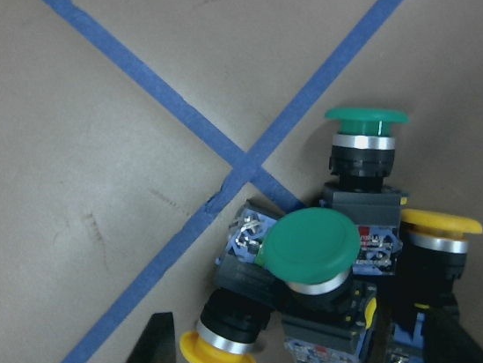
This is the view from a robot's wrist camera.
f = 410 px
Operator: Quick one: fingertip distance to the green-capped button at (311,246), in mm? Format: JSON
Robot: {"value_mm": 29}
